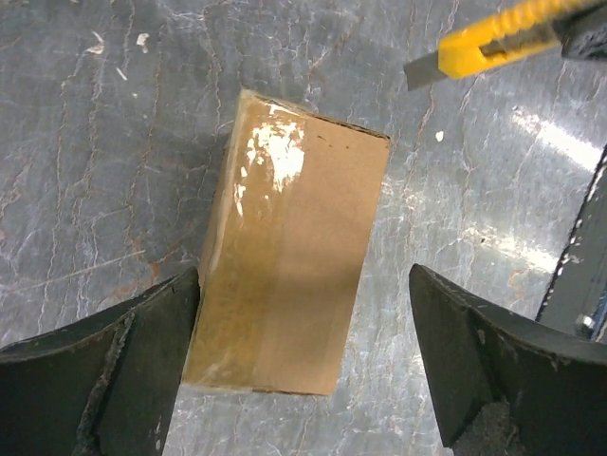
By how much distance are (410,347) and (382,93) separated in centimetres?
18.6

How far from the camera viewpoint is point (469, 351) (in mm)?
95

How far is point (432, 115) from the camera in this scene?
266 millimetres

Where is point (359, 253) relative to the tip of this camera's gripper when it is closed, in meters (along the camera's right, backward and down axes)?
(0.023, -0.001, -0.010)

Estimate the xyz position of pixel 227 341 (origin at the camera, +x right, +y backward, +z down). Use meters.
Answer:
(-0.031, -0.139, 0.042)

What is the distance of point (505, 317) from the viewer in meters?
0.093

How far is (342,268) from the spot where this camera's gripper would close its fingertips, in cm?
1.6

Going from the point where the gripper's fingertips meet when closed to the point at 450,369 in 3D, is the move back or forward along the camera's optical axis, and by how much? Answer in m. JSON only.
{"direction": "back", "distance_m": 0.041}

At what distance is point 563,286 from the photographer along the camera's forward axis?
1.029ft

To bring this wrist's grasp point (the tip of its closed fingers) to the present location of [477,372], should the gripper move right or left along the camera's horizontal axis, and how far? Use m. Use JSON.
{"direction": "right", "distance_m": 0.044}

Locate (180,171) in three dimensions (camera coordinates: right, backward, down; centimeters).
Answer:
(-7.8, -22.5, -3.5)

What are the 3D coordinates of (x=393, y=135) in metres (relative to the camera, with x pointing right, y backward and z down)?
(0.058, -0.259, -0.065)

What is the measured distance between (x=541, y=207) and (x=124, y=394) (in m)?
0.320

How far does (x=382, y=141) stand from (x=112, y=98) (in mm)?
160

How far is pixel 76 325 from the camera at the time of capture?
90mm

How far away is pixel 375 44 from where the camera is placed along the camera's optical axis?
0.249 meters

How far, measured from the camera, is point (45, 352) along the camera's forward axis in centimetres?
6.8

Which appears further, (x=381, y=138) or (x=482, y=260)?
(x=482, y=260)

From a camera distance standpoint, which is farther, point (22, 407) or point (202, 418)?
point (202, 418)

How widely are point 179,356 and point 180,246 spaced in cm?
11.4

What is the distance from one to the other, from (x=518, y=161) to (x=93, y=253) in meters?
0.307

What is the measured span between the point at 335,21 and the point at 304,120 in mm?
141

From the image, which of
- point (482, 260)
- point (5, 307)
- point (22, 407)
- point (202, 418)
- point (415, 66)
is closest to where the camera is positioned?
point (22, 407)

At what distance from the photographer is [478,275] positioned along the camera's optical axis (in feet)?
0.953

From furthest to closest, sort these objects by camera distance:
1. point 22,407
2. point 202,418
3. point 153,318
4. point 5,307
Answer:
point 202,418 > point 5,307 > point 153,318 > point 22,407

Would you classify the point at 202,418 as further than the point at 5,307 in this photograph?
Yes

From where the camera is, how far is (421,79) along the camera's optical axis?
16.6 centimetres
